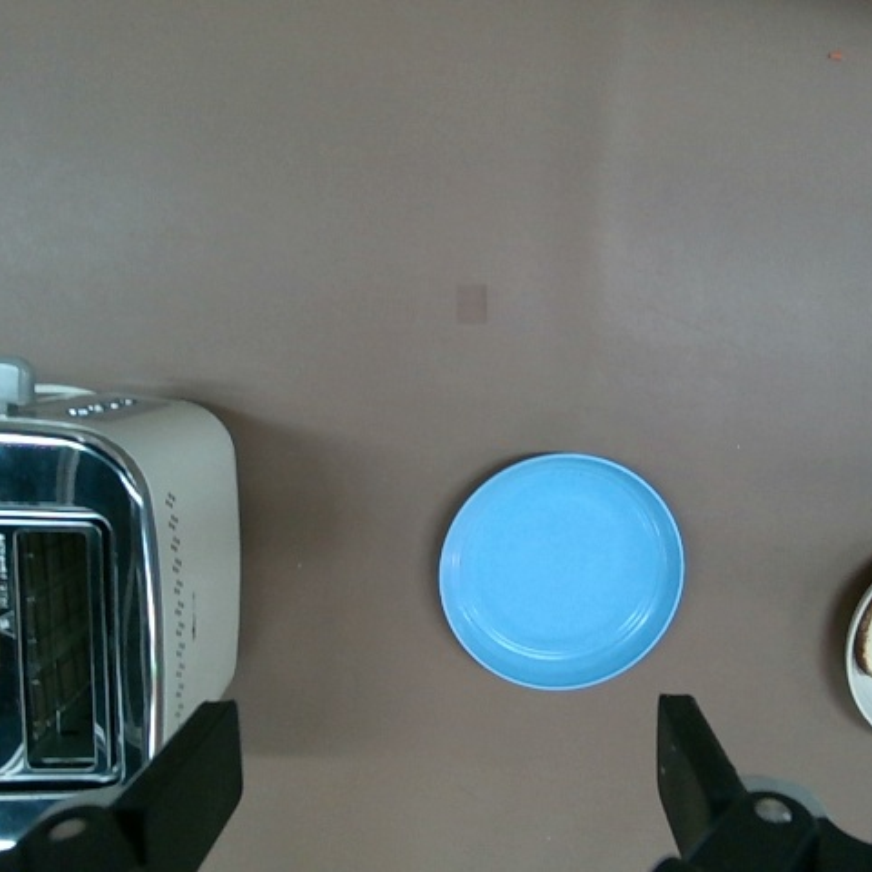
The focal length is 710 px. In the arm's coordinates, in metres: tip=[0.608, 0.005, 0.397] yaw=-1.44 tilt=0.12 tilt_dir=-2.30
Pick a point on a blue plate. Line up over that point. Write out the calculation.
Blue plate: pixel (562, 562)
Spot straight below the gripper: (447, 433)
Offset right in the image ≈ 0.091 m
Offset up in the image ≈ -0.110 m
Image right, in the arm's axes = (cos(yaw), sin(yaw)) = (cos(-1.44), sin(-1.44)) = (0.130, -0.991)
Image up, in the arm's axes = (-sin(yaw), cos(yaw)) = (0.991, 0.130)
Move = offset right × image right + offset up × image up = 0.091 × (0.130, -0.991) + (-0.110) × (0.991, 0.130) = (-0.097, -0.104) m
Target = tip + move = (0.608, 0.005) + (-0.097, -0.104) = (0.511, -0.099) m
Distance to move = √((-0.097)² + (-0.104)²) = 0.142 m
Lined up to begin with (within 0.02 m)? 0.142 ≥ 0.02, so no
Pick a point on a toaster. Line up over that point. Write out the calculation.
Toaster: pixel (89, 500)
Spot straight below the gripper: (447, 433)
Offset right in the image ≈ -0.190 m
Offset up in the image ≈ -0.001 m
Image right, in the arm's axes = (cos(yaw), sin(yaw)) = (cos(-1.44), sin(-1.44)) = (0.130, -0.991)
Image up, in the arm's axes = (-sin(yaw), cos(yaw)) = (0.991, 0.130)
Move = offset right × image right + offset up × image up = -0.190 × (0.130, -0.991) + (-0.001) × (0.991, 0.130) = (-0.026, 0.188) m
Target = tip + move = (0.608, 0.005) + (-0.026, 0.188) = (0.582, 0.193) m
Distance to move = √((-0.026)² + 0.188²) = 0.190 m
Lined up to begin with (within 0.02 m)? 0.190 ≥ 0.02, so no
